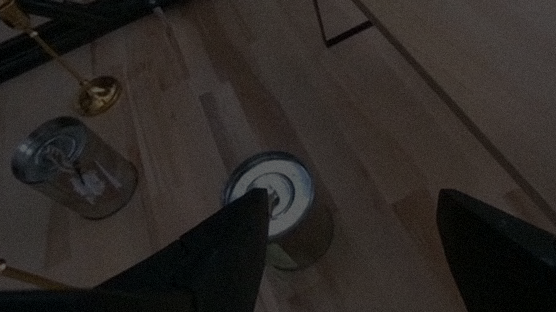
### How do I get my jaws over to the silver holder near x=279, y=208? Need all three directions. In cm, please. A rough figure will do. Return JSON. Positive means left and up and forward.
{"left_cm": 4, "up_cm": -10, "forward_cm": 16}

